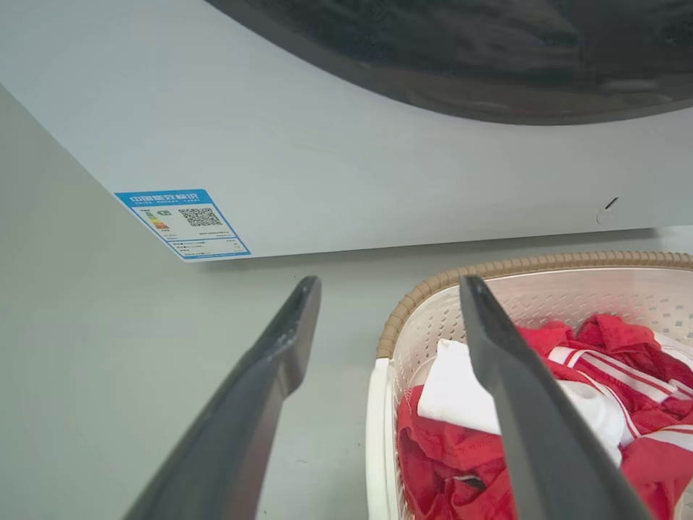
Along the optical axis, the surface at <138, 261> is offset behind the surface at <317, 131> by 240 millimetres.
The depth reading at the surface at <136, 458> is 352 millimetres.
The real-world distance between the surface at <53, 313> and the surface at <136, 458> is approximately 187 millimetres.
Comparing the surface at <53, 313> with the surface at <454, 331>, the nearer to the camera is the surface at <454, 331>.
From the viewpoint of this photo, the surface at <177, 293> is 412 millimetres away.
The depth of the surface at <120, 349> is 392 millimetres.
